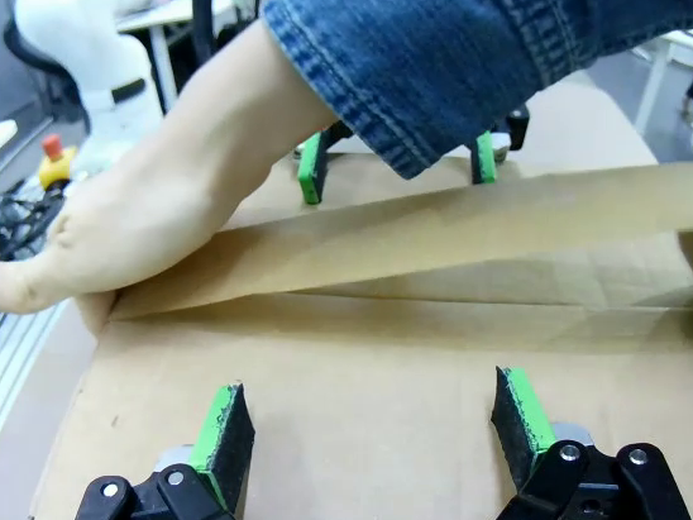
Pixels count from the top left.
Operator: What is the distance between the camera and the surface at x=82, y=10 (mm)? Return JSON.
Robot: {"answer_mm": 434}
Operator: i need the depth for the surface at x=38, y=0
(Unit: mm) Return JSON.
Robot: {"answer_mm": 384}
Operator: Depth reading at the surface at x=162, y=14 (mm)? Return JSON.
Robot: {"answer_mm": 1329}
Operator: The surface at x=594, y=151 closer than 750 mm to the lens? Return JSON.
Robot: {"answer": true}
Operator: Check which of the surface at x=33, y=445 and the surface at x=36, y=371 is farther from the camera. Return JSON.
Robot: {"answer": "surface at x=36, y=371"}
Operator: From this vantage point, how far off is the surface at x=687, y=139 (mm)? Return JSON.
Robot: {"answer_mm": 2424}
